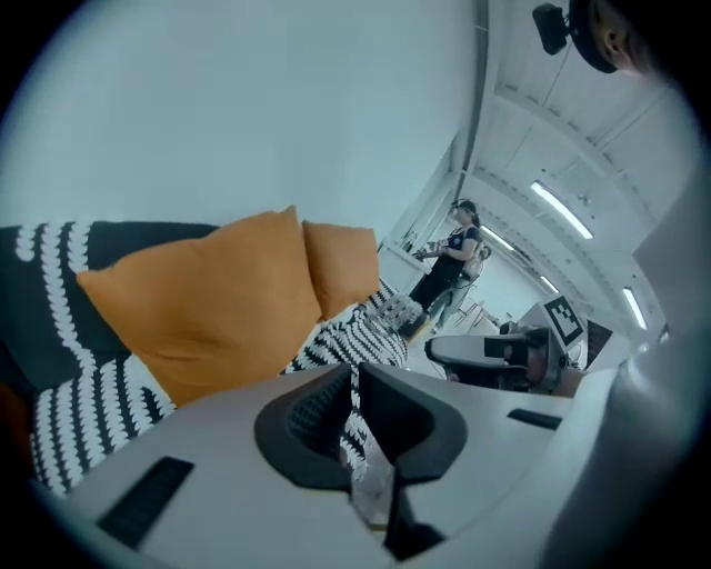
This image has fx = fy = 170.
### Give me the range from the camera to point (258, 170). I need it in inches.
I'd say 15.1in.

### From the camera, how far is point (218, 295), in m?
Point (218, 295) sits about 0.264m away.

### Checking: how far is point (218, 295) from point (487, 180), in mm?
My estimate is 4143mm.

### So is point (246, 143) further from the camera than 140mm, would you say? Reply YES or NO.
YES

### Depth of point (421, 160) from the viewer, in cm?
Maybe 113.2cm.

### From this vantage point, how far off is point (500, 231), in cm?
It's about 388.3cm away.

